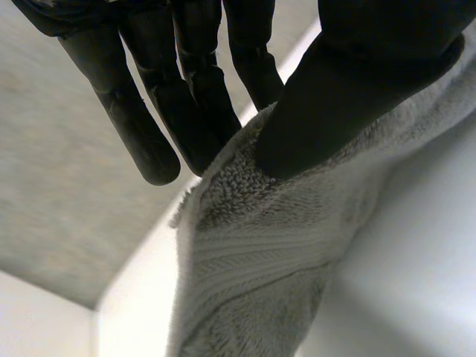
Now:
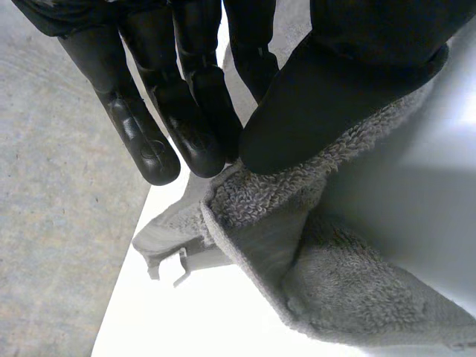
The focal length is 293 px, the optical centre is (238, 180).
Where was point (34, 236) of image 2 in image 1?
[93, 176]
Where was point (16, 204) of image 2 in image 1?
[89, 144]
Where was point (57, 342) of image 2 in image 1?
[78, 276]
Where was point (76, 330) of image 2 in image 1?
[97, 271]
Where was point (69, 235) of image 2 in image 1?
[120, 186]
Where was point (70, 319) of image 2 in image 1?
[95, 259]
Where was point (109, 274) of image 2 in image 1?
[140, 232]
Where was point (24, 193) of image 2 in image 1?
[99, 137]
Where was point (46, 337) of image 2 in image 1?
[71, 267]
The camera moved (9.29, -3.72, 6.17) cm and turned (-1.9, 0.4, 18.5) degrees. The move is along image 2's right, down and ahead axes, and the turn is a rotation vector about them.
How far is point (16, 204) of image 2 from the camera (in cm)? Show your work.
Same point in image 1: (89, 144)
Lens distortion: small
Corrected for the turn = (89, 144) rotated by (1.9, -0.4, -18.5) degrees = (81, 184)
Parallax in x = 81 − 16 = 65 px
Pixels from centre = 81 − 238 = -157 px
Depth = (focal length × move right − pixels from centre × move ahead) ÷ parallax = (293 × 9.29 − (-157) × 6.17) ÷ 65 = (2721.97 − (-968.69)) ÷ 65 = 3690.66 ÷ 65 = 56.8 cm
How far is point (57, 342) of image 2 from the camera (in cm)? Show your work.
Same point in image 1: (78, 276)
Lens distortion: small
Corrected for the turn = (78, 276) rotated by (1.9, -0.4, -18.5) degrees = (114, 311)
Parallax in x = 114 − 57 = 57 px
Pixels from centre = 114 − 238 = -124 px
Depth = (focal length × move right − pixels from centre × move ahead) ÷ parallax = (293 × 9.29 − (-124) × 6.17) ÷ 57 = (2721.97 − (-765.08)) ÷ 57 = 3487.05 ÷ 57 = 61.2 cm
